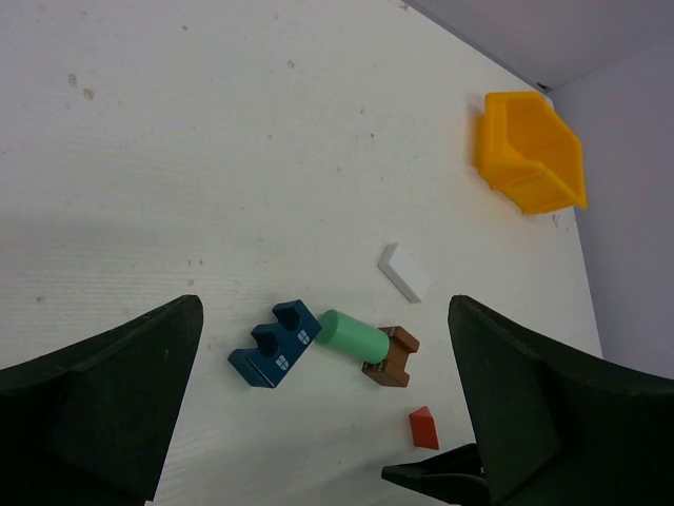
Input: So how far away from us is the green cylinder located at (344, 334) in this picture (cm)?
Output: 32.1 centimeters
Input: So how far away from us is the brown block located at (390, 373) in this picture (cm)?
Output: 34.4 centimeters
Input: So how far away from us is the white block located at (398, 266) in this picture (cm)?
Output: 40.2 centimeters
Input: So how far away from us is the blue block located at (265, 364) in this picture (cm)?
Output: 26.9 centimeters
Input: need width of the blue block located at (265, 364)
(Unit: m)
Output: 0.037 meters
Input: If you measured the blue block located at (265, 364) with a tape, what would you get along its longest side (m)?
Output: 0.063 meters
